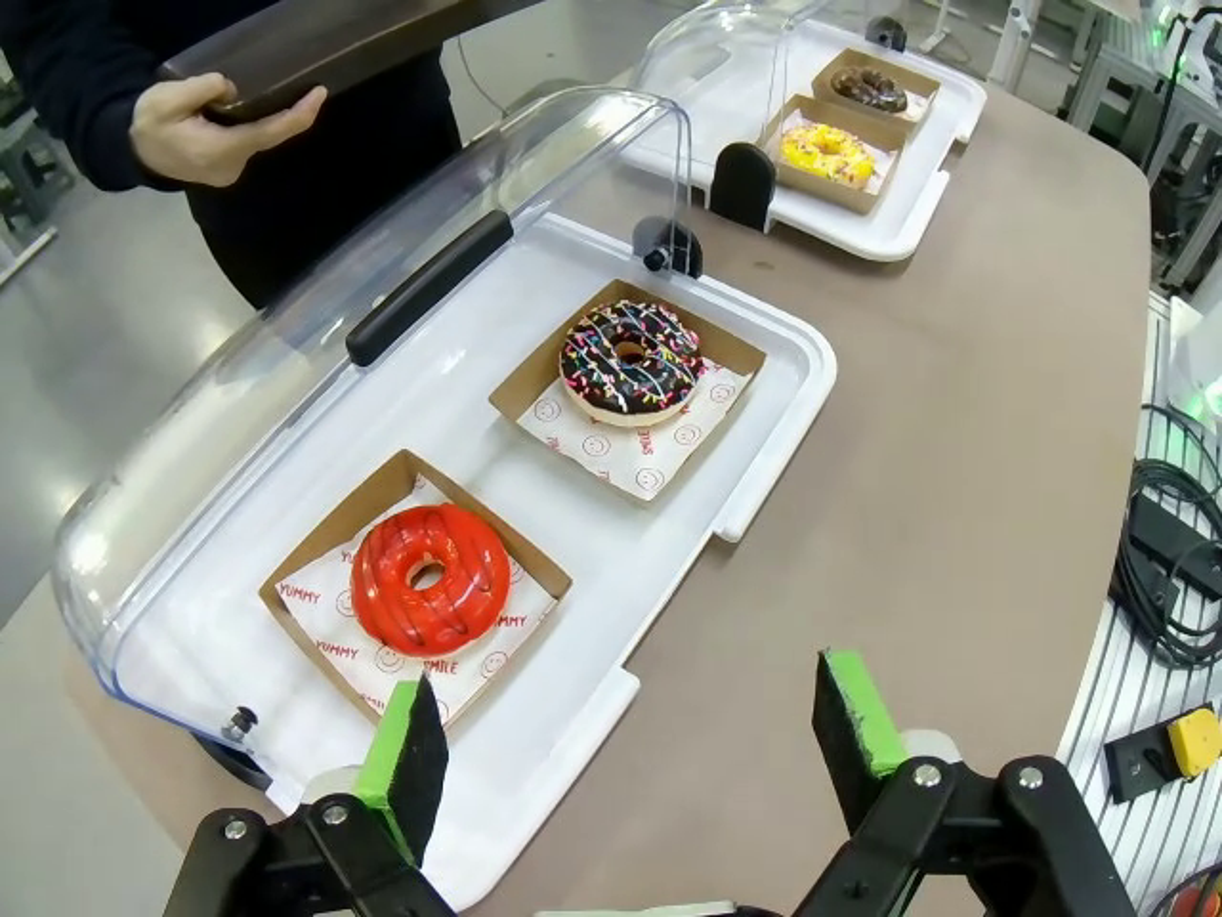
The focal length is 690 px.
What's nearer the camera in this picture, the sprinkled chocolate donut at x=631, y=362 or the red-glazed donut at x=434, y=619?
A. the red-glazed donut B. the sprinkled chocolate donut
A. the red-glazed donut
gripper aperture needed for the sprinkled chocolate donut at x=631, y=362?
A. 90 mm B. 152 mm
A. 90 mm
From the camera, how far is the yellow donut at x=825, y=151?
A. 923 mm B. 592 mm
B. 592 mm
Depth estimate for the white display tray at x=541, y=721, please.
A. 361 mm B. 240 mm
A. 361 mm
